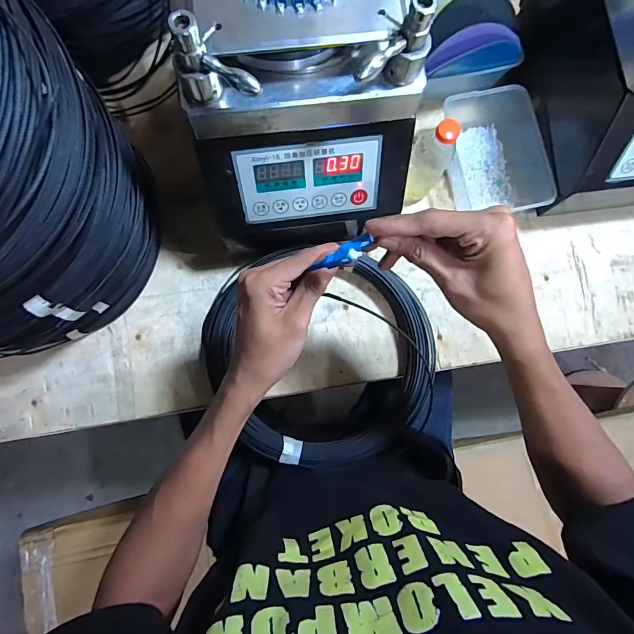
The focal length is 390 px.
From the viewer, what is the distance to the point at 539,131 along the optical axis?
52.2cm

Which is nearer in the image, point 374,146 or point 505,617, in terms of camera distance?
point 505,617

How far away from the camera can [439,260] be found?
0.932 feet

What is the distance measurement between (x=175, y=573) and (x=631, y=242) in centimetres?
73.4

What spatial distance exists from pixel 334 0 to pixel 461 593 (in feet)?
1.434

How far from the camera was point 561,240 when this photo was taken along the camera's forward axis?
58.2 cm

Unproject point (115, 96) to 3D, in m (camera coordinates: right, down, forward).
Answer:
(-0.295, -0.323, 0.567)

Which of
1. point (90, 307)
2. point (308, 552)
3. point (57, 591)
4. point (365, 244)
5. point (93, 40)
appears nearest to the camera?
point (365, 244)

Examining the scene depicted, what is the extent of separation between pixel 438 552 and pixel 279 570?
0.124m

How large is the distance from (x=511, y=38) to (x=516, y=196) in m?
0.201

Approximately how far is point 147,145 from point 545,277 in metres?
0.636

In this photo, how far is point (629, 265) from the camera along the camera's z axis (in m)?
0.579

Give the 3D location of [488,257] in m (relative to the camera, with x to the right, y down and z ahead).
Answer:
(0.118, -0.041, 0.266)

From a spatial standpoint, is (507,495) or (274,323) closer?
(274,323)

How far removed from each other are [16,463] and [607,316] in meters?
1.574

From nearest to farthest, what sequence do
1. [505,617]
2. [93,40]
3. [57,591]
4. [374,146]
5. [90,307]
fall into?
[505,617], [374,146], [90,307], [93,40], [57,591]

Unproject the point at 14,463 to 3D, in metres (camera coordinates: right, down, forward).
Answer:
(-0.943, 0.457, 1.204)

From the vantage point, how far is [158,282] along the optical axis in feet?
1.779

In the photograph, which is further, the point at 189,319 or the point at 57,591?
the point at 57,591

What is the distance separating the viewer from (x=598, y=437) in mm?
351

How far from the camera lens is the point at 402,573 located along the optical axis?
276mm

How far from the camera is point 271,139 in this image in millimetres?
377

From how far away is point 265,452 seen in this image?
49.0 centimetres
